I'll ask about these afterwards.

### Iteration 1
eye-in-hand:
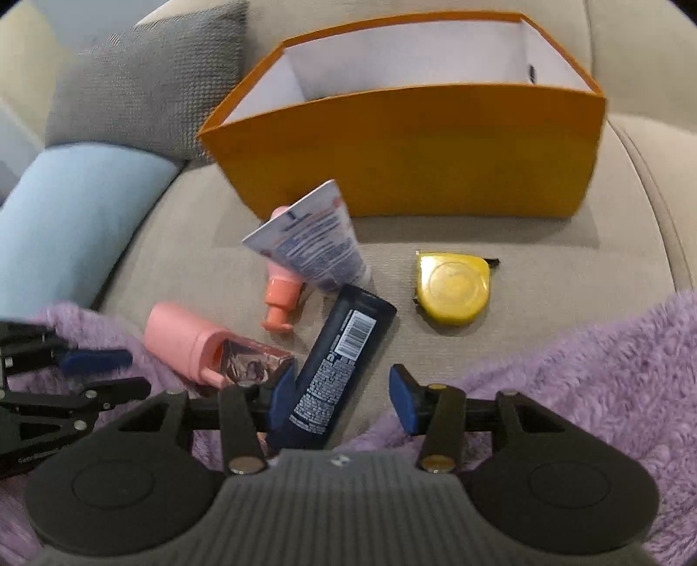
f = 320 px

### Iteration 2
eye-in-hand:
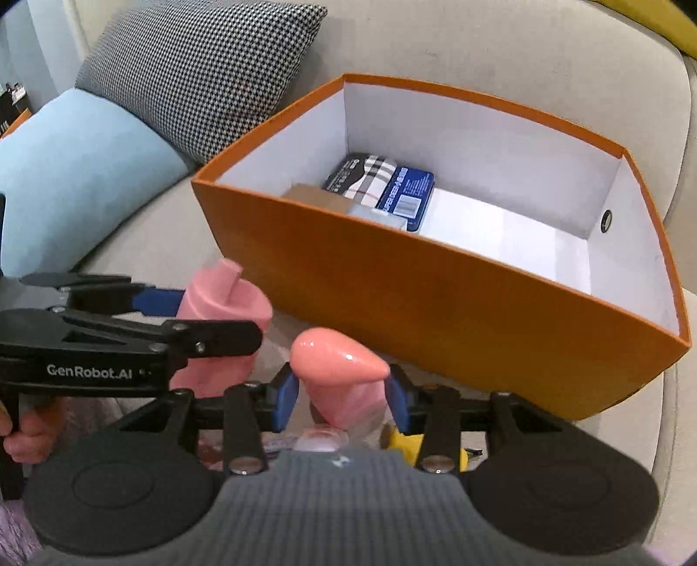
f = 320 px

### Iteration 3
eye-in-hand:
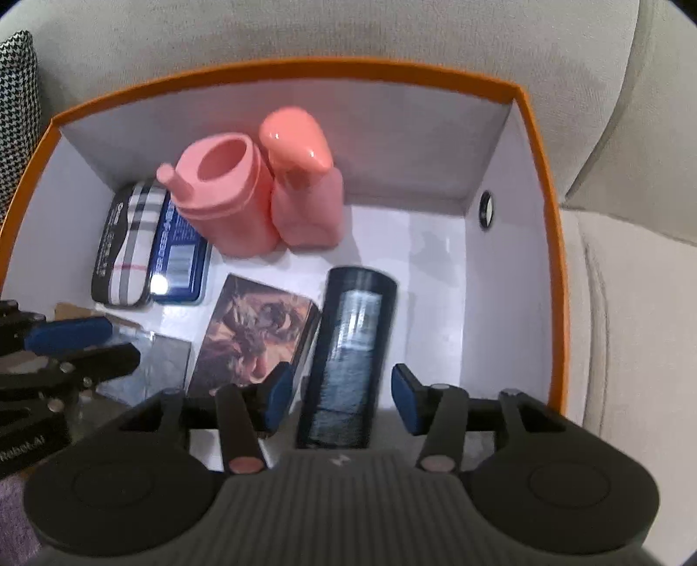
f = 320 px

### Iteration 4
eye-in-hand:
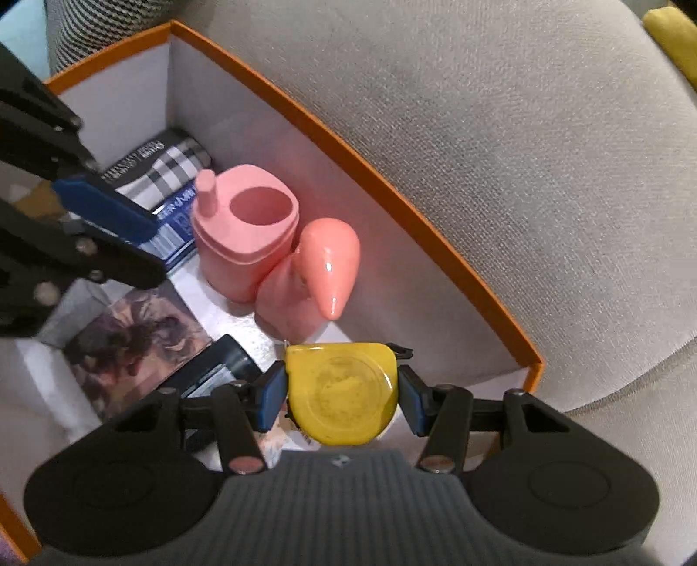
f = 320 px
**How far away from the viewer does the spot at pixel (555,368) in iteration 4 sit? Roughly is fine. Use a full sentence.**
The camera sees the spot at pixel (555,368) in iteration 4 at a depth of 22 cm.

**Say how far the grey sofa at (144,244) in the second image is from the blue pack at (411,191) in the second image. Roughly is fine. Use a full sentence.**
The vector from the grey sofa at (144,244) in the second image to the blue pack at (411,191) in the second image has a length of 32 cm.

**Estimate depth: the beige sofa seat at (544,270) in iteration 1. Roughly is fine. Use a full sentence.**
The beige sofa seat at (544,270) in iteration 1 is at a depth of 23 cm.

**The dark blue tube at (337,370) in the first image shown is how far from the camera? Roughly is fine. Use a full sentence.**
The dark blue tube at (337,370) in the first image shown lies at roughly 21 cm from the camera.

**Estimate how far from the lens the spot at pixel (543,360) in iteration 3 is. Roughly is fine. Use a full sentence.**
In camera coordinates, the spot at pixel (543,360) in iteration 3 has a depth of 11 cm.

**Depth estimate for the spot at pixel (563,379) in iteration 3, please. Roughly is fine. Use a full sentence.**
The spot at pixel (563,379) in iteration 3 has a depth from the camera of 10 cm.

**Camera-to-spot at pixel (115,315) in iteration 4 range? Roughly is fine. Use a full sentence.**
Relative to the camera, the spot at pixel (115,315) in iteration 4 sits at a depth of 17 cm.

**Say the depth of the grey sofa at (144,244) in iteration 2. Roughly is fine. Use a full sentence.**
The camera's distance to the grey sofa at (144,244) in iteration 2 comes out to 35 cm.

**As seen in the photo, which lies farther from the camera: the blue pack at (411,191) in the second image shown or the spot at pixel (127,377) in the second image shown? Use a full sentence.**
As for the blue pack at (411,191) in the second image shown and the spot at pixel (127,377) in the second image shown, the farther away is the blue pack at (411,191) in the second image shown.

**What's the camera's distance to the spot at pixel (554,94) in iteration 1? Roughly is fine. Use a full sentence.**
The depth at the spot at pixel (554,94) in iteration 1 is 14 cm.

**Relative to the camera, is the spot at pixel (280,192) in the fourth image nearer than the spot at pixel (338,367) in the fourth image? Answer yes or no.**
No.

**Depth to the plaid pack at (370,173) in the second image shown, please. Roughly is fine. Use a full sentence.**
Along the camera's viewing axis, the plaid pack at (370,173) in the second image shown is 34 cm out.

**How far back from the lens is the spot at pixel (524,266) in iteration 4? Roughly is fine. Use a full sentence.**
In camera coordinates, the spot at pixel (524,266) in iteration 4 has a depth of 20 cm.

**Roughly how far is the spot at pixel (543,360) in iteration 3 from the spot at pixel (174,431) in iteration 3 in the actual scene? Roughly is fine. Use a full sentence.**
In the real scene, the spot at pixel (543,360) in iteration 3 and the spot at pixel (174,431) in iteration 3 are separated by 13 cm, point to point.

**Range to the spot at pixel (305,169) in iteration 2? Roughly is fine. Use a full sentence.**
By my estimate, the spot at pixel (305,169) in iteration 2 is 30 cm from the camera.

